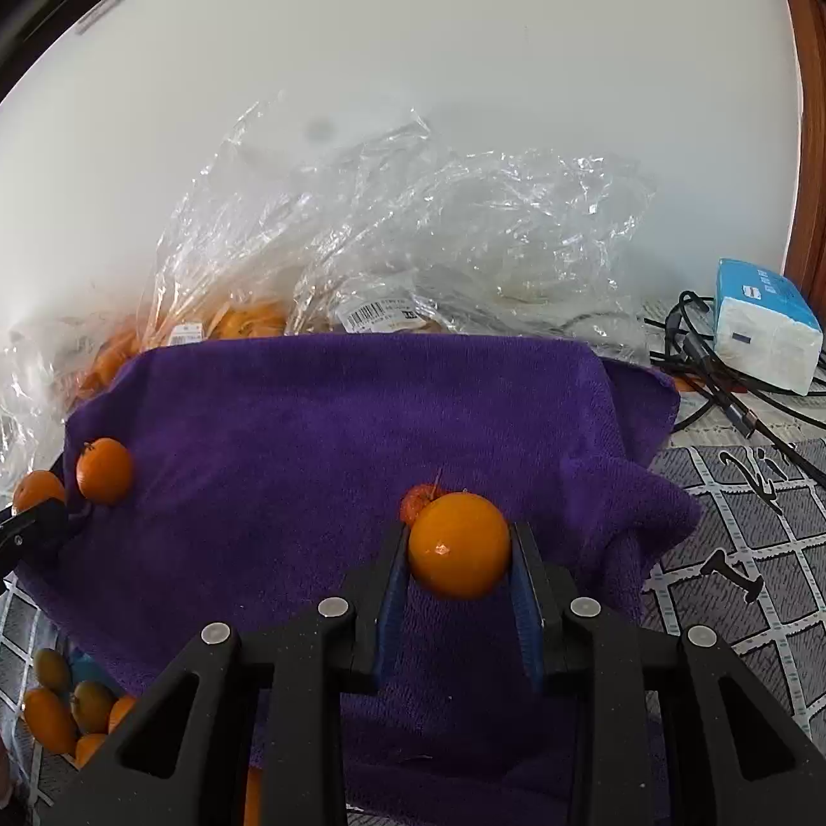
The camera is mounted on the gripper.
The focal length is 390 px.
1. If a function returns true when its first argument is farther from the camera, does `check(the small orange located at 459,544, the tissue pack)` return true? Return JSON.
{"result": "no"}
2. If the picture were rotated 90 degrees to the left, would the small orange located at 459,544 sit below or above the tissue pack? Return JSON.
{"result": "below"}
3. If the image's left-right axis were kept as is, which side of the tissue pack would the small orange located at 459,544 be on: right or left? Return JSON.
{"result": "left"}
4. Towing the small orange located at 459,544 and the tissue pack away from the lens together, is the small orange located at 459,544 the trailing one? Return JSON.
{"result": "yes"}
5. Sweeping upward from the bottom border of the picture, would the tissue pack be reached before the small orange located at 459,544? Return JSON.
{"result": "no"}
